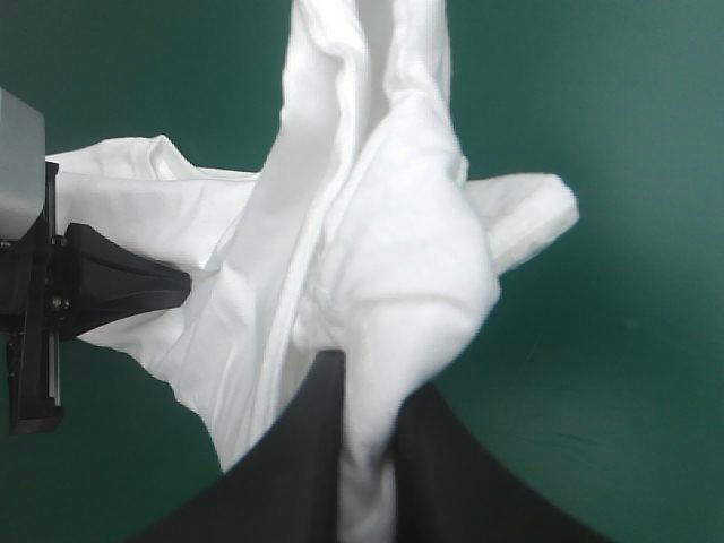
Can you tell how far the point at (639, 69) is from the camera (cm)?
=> 25.4 centimeters
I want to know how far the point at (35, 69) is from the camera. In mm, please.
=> 486 millimeters
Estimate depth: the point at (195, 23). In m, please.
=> 0.394 meters
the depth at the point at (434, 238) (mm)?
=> 112 millimeters
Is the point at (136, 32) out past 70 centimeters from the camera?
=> no
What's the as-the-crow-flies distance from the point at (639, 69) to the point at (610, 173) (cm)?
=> 4.8 centimeters
